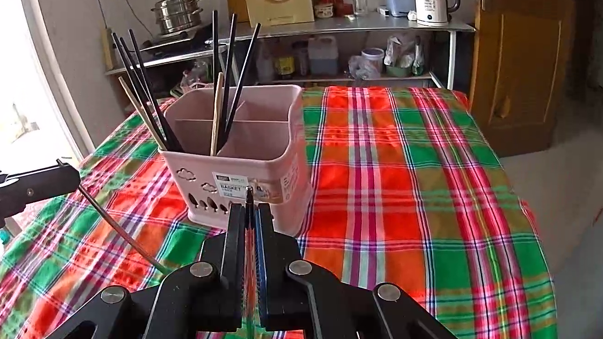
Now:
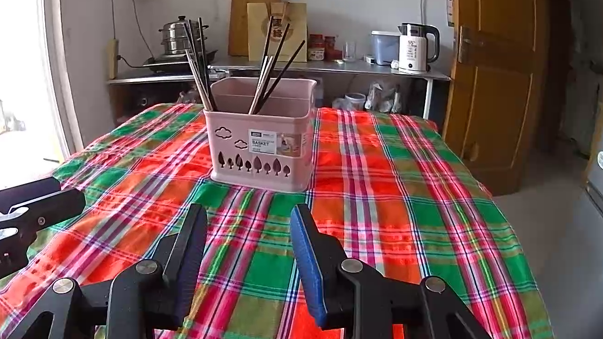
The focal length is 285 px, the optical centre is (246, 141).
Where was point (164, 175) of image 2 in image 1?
[138, 217]
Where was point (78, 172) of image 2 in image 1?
[59, 213]
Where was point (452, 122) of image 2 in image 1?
[480, 76]
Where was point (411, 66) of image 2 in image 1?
[430, 17]
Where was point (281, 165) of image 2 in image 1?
hidden
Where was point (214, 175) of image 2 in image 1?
[191, 215]
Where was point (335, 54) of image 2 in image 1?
[345, 8]
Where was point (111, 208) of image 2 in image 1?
[85, 265]
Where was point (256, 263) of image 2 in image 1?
out of view
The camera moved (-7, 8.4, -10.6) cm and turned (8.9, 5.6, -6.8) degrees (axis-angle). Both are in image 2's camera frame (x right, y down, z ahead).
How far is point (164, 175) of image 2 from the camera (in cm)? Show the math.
Match in image 1: (138, 217)
Lens distortion: too large to triangulate
Estimated depth ~ 43.4 cm
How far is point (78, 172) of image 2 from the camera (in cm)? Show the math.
Match in image 1: (59, 213)
Lens distortion: too large to triangulate
Estimated depth ~ 45.5 cm
